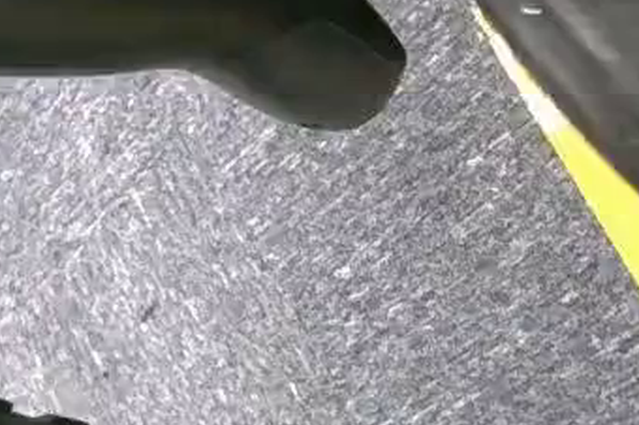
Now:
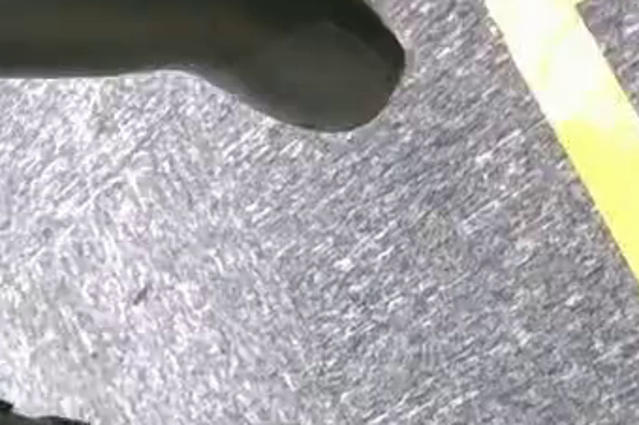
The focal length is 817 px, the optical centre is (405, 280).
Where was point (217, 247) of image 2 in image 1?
[220, 261]
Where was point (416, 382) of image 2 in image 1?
[418, 386]
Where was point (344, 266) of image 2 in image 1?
[344, 274]
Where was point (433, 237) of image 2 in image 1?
[429, 242]
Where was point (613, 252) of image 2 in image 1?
[606, 248]
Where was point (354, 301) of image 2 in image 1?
[355, 309]
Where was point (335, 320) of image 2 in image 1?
[337, 328]
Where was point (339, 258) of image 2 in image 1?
[338, 267]
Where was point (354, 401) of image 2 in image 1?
[358, 408]
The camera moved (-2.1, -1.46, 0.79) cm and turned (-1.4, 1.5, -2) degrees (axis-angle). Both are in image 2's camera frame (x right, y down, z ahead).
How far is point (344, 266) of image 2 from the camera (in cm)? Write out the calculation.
Same point in image 1: (344, 274)
Lens distortion: small
Without the rotation = (344, 274) rotated by (1.4, -1.5, 2) degrees = (323, 251)
Shift in x = 323 − 344 = -21 px
Pixels from centre = 323 − 405 = -82 px
Depth = (focal length × move right − pixels from centre × move ahead) ÷ shift = (817 × (-2.1) − (-82) × 0.79) ÷ (-21) = (-1715.7 − (-64.78)) ÷ (-21) = -1650.92 ÷ (-21) = 78.6 cm
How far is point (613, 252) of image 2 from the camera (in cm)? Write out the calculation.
Same point in image 1: (606, 248)
Lens distortion: small
Without the rotation = (606, 248) rotated by (1.4, -1.5, 2) degrees = (585, 235)
Shift in x = 585 − 613 = -28 px
Pixels from centre = 585 − 405 = 180 px
Depth = (focal length × move right − pixels from centre × move ahead) ÷ shift = (817 × (-2.1) − 180 × 0.79) ÷ (-28) = (-1715.7 − 142.2) ÷ (-28) = -1857.9 ÷ (-28) = 66.4 cm
